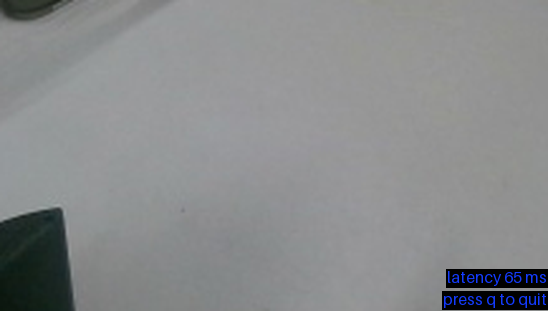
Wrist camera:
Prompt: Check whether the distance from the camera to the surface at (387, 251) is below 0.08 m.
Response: No.

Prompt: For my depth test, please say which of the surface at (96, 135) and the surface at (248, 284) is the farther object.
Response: The surface at (96, 135).

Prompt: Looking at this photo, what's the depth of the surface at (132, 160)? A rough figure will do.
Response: About 0.17 m.

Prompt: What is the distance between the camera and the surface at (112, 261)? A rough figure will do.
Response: About 0.15 m.

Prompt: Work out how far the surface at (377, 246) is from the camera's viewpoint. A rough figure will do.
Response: About 0.16 m.

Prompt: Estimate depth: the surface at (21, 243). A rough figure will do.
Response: About 0.07 m.

